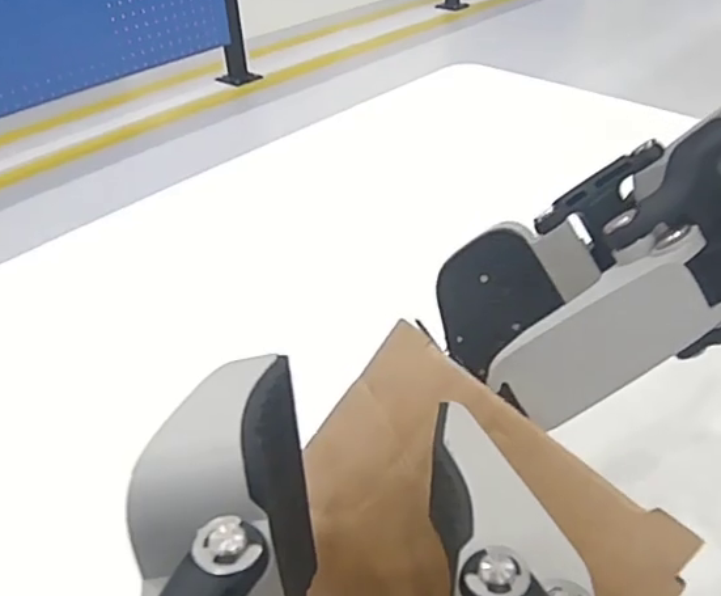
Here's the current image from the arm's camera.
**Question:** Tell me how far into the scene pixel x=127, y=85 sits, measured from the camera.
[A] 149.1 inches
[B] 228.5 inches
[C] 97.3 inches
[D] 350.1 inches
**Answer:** [C]

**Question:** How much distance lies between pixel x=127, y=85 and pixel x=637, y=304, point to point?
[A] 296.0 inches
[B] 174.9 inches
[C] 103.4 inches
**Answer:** [C]

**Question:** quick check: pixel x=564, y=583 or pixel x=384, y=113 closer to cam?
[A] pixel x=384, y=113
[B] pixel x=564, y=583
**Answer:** [B]

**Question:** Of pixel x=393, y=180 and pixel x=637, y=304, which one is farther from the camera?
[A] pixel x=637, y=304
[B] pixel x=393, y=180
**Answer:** [B]

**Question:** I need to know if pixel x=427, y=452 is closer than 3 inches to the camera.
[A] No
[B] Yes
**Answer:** [A]

